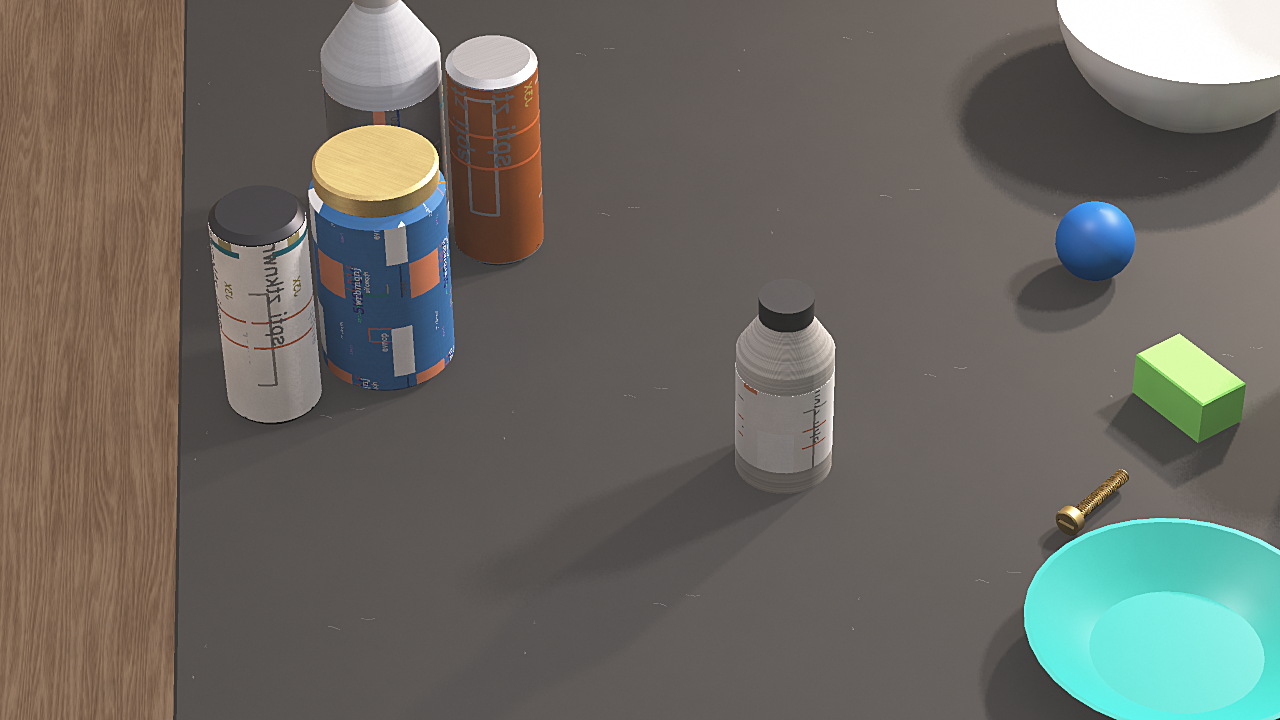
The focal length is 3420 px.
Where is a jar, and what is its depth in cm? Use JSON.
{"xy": [382, 257], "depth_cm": 187.6}
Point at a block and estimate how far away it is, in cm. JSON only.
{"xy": [1188, 388], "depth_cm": 189.4}
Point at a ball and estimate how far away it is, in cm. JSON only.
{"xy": [1095, 241], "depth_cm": 198.4}
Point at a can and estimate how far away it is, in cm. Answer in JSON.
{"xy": [495, 149], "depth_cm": 197.4}
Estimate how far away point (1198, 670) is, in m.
1.759
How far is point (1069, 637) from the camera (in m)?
1.771
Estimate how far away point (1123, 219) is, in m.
1.994
